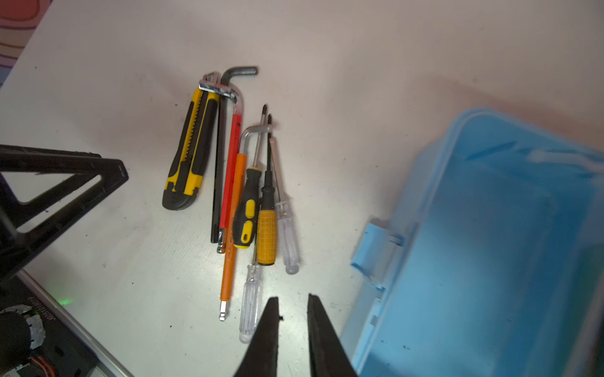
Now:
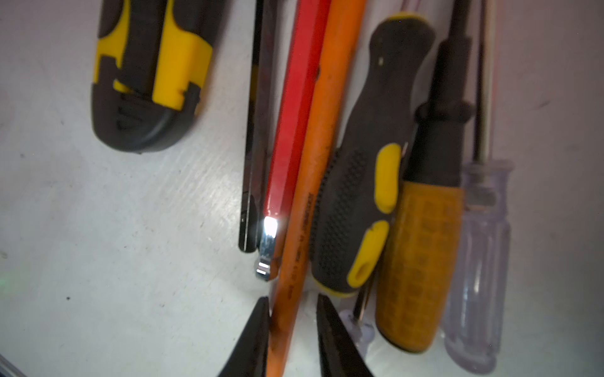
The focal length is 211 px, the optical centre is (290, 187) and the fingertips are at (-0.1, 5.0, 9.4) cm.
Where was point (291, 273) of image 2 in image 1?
[229, 247]
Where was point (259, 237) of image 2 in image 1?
[217, 237]
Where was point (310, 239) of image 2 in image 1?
[233, 232]
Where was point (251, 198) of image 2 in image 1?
[215, 224]
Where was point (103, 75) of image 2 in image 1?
[168, 187]
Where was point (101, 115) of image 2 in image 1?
[166, 199]
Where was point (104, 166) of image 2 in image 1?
[160, 218]
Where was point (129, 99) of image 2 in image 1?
[176, 193]
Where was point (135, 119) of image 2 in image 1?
[177, 199]
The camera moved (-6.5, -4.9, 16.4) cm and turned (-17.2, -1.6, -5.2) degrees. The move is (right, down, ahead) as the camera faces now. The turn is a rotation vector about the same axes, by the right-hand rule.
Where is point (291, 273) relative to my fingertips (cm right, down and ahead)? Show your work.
In image 1: (229, 247)
Lens distortion: small
Corrected for the turn = (229, 247) rotated by (17.2, 1.6, 5.2) degrees = (235, 177)
Shift in y = 177 − 273 = -96 px
Pixels from centre = 177 − 187 = -10 px
Depth = (focal length × move down − pixels from centre × move ahead) / shift = (211 × (-4.9) − (-10) × 16.4) / (-96) = (-1033.9 − (-164)) / (-96) = -869.9 / (-96) = 9.1 cm
Right of the camera ≈ 0.1 cm
Down from the camera ≈ 3.5 cm
From the fingertips = (right, down, depth) − fingertips = (0.1, 3.5, 9.1) − (-0.1, 5.0, 9.4) = (0.2, -1.5, -0.3) cm
Between the fingers? maybe
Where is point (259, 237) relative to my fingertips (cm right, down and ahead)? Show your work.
In image 1: (217, 237)
Lens distortion: small
Corrected for the turn = (217, 237) rotated by (17.2, 1.6, 5.2) degrees = (224, 166)
Shift in y = 166 − 237 = -71 px
Pixels from centre = 166 − 187 = -21 px
Depth = (focal length × move down − pixels from centre × move ahead) / shift = (211 × (-4.9) − (-21) × 16.4) / (-71) = (-1033.9 − (-344.4)) / (-71) = -689.5 / (-71) = 9.7 cm
Right of the camera ≈ -1.4 cm
Down from the camera ≈ 2.1 cm
From the fingertips = (right, down, depth) − fingertips = (-1.4, 2.1, 9.7) − (-0.1, 5.0, 9.4) = (-1.3, -2.9, 0.3) cm
Between the fingers? no
